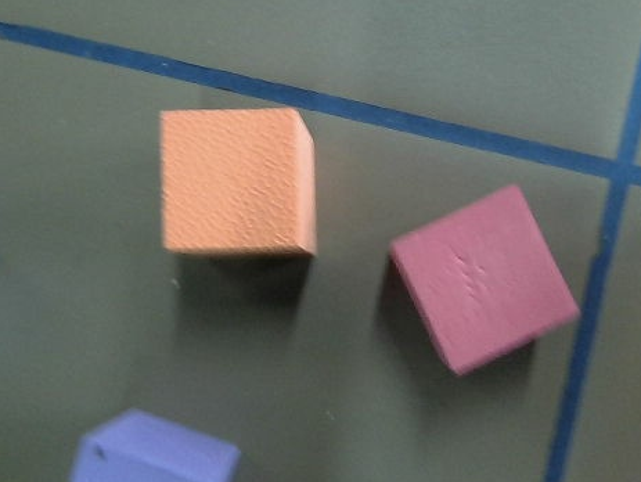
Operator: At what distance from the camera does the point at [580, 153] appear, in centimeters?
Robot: Approx. 32.5 cm
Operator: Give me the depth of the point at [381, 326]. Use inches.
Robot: Approx. 12.9 in
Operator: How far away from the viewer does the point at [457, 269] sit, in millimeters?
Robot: Approx. 271 mm
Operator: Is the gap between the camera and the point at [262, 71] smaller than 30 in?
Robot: Yes
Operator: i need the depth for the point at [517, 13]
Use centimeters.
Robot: Approx. 33.2 cm
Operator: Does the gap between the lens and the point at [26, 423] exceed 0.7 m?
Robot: No
